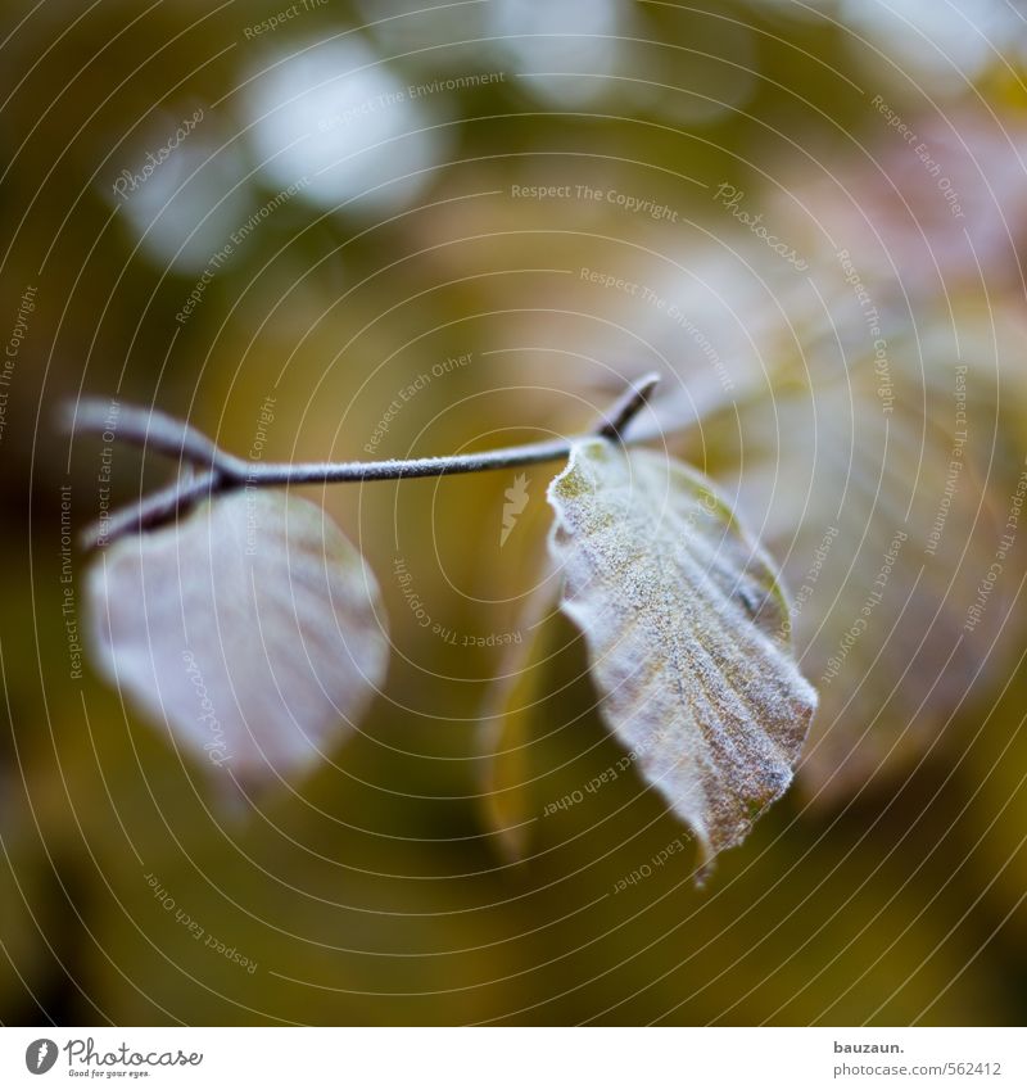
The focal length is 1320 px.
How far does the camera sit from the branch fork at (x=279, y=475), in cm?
roughly 18.1 cm
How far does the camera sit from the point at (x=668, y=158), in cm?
roughly 23.9 cm
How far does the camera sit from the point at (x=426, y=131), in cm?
roughly 22.9 cm
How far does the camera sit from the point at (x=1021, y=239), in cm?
roughly 20.0 cm
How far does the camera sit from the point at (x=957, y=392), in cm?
roughly 19.7 cm
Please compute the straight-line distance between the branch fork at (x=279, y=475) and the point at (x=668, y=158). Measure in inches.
roughly 4.1 in
